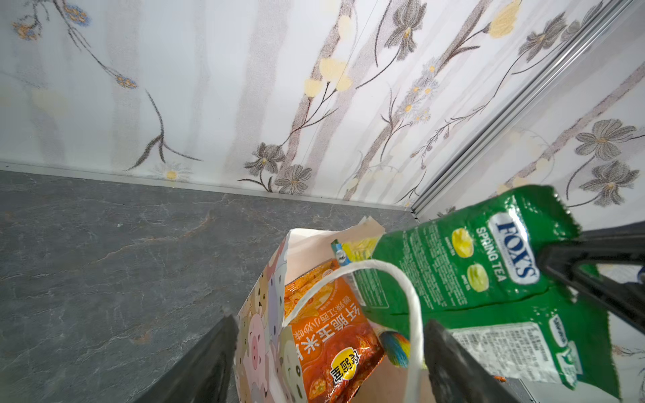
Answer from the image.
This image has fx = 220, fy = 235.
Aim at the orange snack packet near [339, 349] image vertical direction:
down
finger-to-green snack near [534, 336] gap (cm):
12.8
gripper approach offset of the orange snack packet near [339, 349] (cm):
7.8
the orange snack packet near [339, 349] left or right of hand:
right
